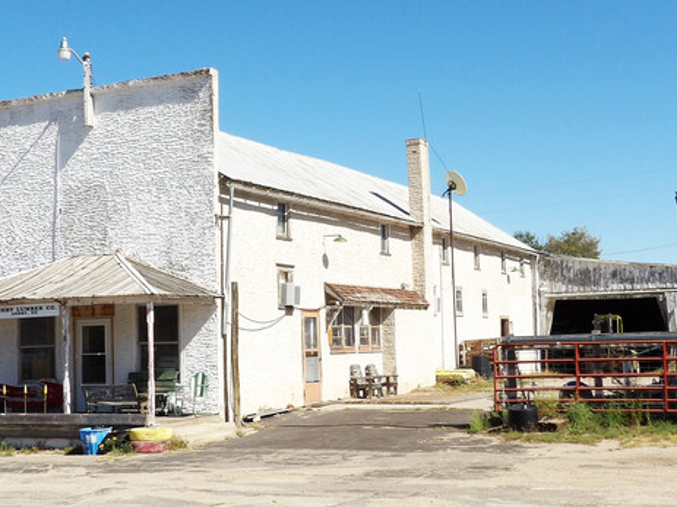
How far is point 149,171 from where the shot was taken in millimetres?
23640

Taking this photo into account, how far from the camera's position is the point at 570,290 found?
45047 millimetres

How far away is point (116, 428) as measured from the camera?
20290mm

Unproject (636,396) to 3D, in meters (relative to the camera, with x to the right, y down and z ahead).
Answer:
(5.51, 2.65, 19.99)

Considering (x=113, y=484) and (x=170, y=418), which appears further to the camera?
(x=170, y=418)

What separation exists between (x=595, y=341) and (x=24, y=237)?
45.3 feet

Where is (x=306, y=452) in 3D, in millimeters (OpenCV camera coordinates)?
(-560, 3429, 18277)

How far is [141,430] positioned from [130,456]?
2.16 feet

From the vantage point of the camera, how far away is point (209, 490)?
1410 centimetres

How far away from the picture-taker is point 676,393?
64.4 feet

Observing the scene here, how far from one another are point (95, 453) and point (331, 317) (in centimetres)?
869

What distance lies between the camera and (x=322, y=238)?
27226 mm

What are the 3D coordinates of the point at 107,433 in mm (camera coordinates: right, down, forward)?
(-4422, 3444, 20063)

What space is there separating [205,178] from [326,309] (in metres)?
5.57

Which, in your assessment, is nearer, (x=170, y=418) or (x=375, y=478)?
(x=375, y=478)

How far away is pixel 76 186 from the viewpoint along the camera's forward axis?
24714 millimetres

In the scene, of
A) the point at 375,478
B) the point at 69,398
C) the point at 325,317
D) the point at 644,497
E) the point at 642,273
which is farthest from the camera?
the point at 642,273

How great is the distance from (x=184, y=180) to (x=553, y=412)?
9.25m

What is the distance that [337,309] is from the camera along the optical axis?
26973 mm

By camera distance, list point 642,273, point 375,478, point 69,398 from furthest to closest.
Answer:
point 642,273, point 69,398, point 375,478

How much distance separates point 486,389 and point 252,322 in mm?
10789

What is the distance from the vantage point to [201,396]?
22.5m

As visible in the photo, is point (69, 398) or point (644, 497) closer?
point (644, 497)
